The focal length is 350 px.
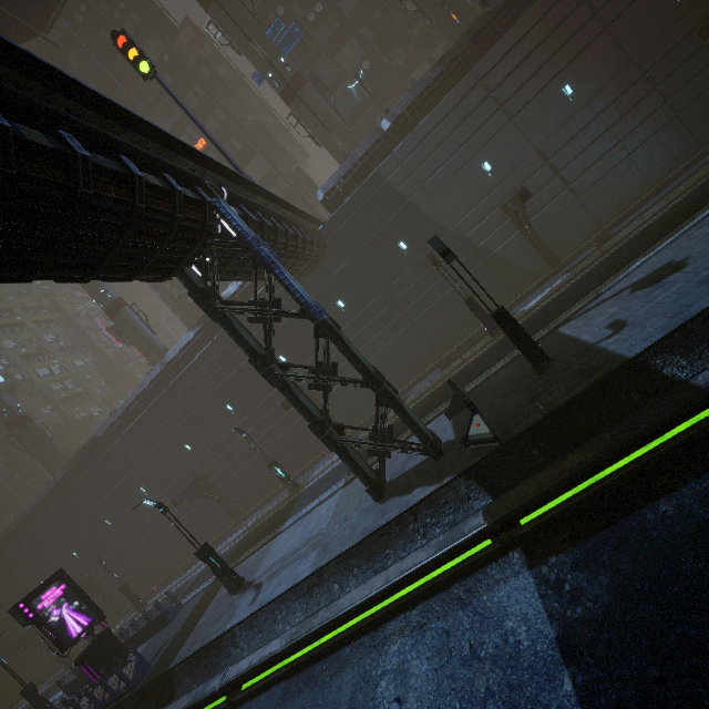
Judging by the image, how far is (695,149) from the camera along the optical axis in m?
19.4

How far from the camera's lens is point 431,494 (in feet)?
34.0

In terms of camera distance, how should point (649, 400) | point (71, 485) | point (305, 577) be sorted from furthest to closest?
point (71, 485), point (305, 577), point (649, 400)

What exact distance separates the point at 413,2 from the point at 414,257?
17556mm

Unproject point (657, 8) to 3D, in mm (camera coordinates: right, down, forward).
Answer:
(15785, -18036, 18469)

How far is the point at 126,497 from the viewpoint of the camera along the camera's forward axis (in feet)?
105

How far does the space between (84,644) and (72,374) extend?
39.4 m

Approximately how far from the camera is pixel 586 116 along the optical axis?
19797mm

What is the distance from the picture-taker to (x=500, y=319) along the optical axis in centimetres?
1118

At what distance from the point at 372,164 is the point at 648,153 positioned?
51.2 feet

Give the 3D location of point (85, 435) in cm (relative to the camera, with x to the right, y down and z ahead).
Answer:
(-4038, 1224, 5328)

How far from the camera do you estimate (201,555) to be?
15.3 meters

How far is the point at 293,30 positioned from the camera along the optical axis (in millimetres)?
26641

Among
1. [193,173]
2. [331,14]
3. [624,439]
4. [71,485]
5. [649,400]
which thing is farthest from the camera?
[71,485]

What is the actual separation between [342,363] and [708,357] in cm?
1960

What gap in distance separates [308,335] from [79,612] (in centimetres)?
1938

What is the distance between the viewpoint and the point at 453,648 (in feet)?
23.2

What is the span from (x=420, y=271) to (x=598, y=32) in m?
15.3

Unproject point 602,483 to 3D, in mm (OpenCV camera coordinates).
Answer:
(5197, 2709, 7441)

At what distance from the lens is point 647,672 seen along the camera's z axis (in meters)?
4.73

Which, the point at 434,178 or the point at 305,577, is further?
the point at 434,178

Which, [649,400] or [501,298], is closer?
[649,400]

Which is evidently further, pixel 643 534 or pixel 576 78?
pixel 576 78
